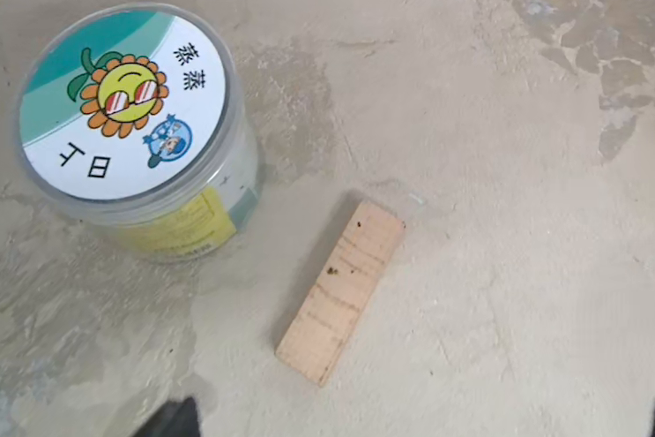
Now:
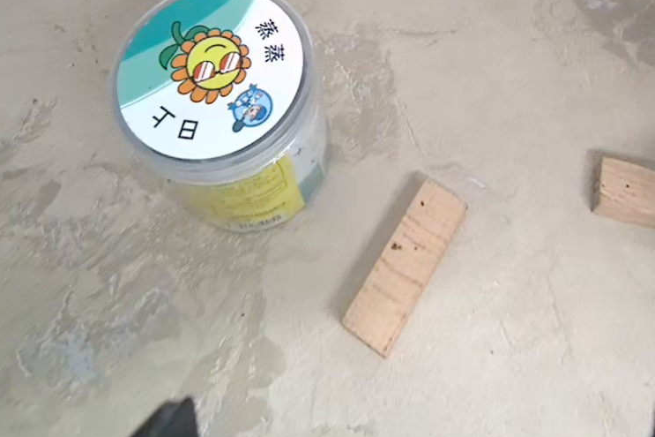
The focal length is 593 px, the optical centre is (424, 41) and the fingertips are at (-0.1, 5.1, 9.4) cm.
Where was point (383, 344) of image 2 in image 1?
[320, 373]
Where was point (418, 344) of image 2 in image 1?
[355, 370]
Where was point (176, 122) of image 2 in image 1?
[86, 159]
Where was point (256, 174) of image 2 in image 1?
[177, 208]
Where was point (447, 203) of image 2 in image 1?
[384, 223]
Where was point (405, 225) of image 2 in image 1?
[341, 248]
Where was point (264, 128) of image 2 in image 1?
[183, 162]
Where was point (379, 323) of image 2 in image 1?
[315, 351]
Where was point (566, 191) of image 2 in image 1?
[506, 203]
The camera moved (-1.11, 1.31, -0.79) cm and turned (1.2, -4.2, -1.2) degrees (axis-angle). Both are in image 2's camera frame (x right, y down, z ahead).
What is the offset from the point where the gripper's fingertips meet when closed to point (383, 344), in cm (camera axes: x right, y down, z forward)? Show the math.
In image 1: (320, 373)
Lens distortion: small
With the camera's turn undone = (320, 373) rotated by (-1.2, 4.2, 1.2) degrees = (356, 384)
Shift in y = 384 - 344 = 40 px
Pixels from centre = 384 - 41 = 343 px
Depth = (focal length × move down - pixels from centre × move ahead) / shift = (593 × 1.31 - 343 × (-0.79)) / 40 = (776.83 - (-270.97)) / 40 = 1047.8 / 40 = 26.2 cm
Right of the camera ≈ -1.8 cm
Down from the camera ≈ 12.5 cm
From the fingertips = (right, down, depth) - fingertips = (-1.8, 12.5, 26.2) - (-0.1, 5.1, 9.4) = (-1.7, 7.4, 16.8) cm
If I closed now, would that point be between the fingertips? no
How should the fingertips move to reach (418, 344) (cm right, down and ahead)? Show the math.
In image 1: (355, 370)
Lens distortion: small
With the camera's turn undone = (355, 370) rotated by (-1.2, 4.2, 1.2) degrees = (391, 383)
Shift in y = 383 - 344 = 39 px
Pixels from centre = 383 - 41 = 342 px
Depth = (focal length × move down - pixels from centre × move ahead) / shift = (593 × 1.31 - 342 × (-0.79)) / 39 = (776.83 - (-270.18)) / 39 = 1047.01 / 39 = 26.8 cm
Right of the camera ≈ -0.3 cm
Down from the camera ≈ 12.9 cm
From the fingertips = (right, down, depth) - fingertips = (-0.3, 12.9, 26.8) - (-0.1, 5.1, 9.4) = (-0.2, 7.8, 17.4) cm
If I closed now, would that point be between the fingertips? no
